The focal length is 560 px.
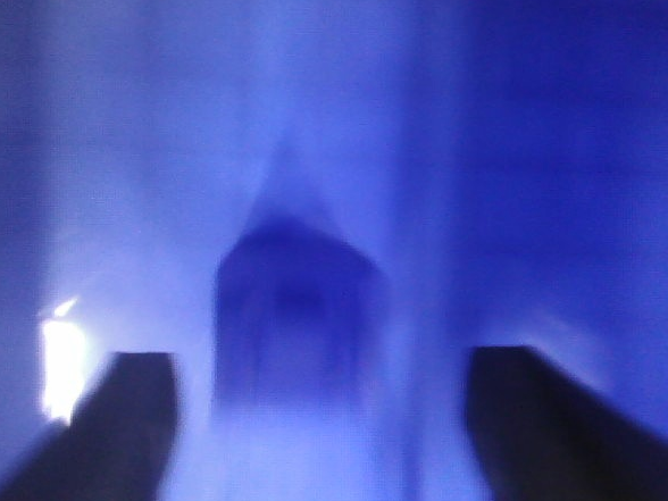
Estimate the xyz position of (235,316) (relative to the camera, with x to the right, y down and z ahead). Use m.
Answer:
(-0.037, 0.025, 0.211)

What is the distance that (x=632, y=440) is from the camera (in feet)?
0.25

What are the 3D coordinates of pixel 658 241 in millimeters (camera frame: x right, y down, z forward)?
(130, -4, 229)

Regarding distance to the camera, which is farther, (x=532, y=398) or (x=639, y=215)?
(x=639, y=215)

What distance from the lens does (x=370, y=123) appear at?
214 mm

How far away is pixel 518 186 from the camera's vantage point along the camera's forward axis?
0.22 m

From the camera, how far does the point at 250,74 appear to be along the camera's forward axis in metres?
0.21

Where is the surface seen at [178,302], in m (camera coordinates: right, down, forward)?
(-0.058, 0.019, 0.208)

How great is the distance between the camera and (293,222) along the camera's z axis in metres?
0.21

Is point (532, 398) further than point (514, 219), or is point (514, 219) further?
point (514, 219)

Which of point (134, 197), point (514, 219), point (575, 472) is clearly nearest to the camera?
point (575, 472)

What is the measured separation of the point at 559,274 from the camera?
0.744ft

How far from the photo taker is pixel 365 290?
0.714ft

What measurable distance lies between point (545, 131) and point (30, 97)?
194mm

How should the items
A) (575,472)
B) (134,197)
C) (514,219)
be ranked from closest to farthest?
(575,472) < (134,197) < (514,219)

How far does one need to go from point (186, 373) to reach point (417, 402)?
8.9 cm

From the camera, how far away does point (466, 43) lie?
0.712 ft

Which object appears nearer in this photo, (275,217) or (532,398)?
(532,398)

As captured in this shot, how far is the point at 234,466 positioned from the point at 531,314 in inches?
5.08

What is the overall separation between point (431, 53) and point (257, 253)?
102mm

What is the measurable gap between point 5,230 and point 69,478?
0.16 meters

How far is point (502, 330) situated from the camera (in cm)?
22.4

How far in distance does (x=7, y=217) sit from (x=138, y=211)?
0.147 ft
